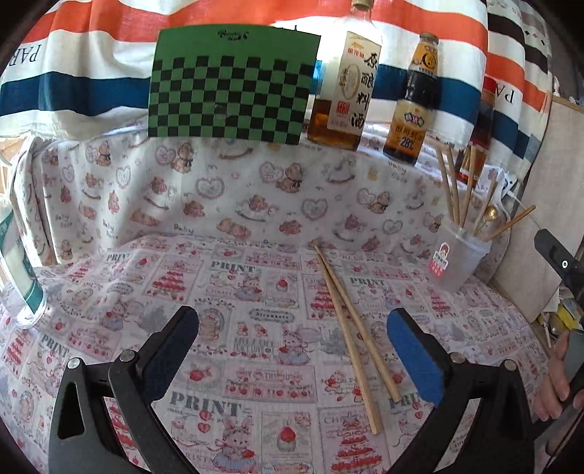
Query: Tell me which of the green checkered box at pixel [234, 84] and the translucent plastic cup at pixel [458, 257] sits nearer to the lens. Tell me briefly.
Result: Should be the green checkered box.
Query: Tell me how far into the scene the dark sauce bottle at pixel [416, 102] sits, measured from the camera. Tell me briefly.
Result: It's 10 inches away.
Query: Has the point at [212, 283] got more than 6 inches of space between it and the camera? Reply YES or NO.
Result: YES
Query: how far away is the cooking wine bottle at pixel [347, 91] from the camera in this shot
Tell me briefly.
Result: I'd estimate 9 inches.
